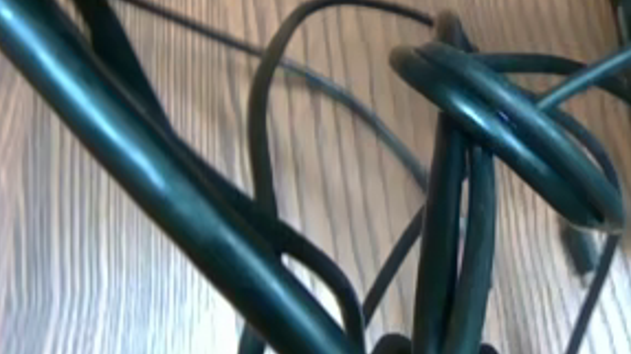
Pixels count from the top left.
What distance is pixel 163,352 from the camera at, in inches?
12.8 in
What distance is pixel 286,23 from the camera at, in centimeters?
36.9 cm
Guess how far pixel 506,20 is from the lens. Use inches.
14.2 in
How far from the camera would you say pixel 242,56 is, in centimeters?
36.6 cm
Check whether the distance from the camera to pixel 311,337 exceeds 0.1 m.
nope
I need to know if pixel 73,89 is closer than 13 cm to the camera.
yep
